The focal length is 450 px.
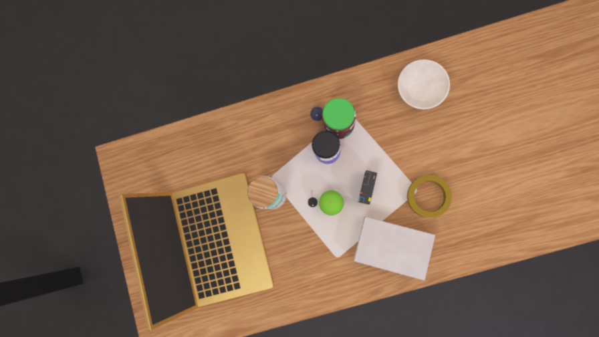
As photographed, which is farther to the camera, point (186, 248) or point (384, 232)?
point (186, 248)

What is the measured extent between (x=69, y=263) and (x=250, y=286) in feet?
4.36

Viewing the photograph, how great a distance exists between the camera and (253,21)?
6.904 feet

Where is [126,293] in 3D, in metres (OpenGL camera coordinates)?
(-0.783, -0.566, -2.033)

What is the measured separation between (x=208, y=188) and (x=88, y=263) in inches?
47.85

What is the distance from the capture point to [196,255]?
1156 mm

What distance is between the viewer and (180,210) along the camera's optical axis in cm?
117.1

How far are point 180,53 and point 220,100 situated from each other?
0.996 feet

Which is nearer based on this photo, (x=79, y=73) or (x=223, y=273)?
(x=223, y=273)

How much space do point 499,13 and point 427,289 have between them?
4.103 ft

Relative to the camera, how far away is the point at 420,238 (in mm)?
1069

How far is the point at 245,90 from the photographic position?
81.66 inches

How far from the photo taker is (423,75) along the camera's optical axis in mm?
1153

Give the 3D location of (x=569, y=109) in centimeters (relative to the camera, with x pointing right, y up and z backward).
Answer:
(66.7, 14.5, -111.4)

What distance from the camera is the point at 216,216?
1.16 m

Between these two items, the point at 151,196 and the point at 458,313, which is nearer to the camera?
the point at 151,196

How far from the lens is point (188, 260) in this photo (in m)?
1.16
